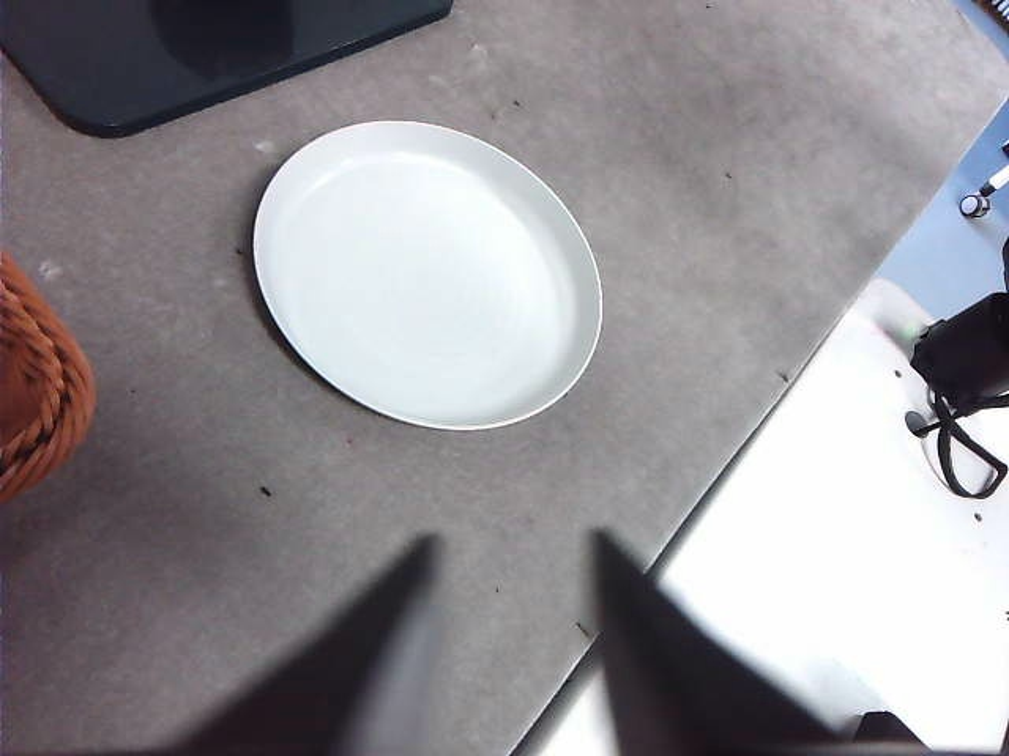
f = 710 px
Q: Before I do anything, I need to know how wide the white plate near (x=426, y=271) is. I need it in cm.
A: roughly 18.6cm
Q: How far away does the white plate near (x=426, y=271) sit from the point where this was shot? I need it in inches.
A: roughly 15.2in
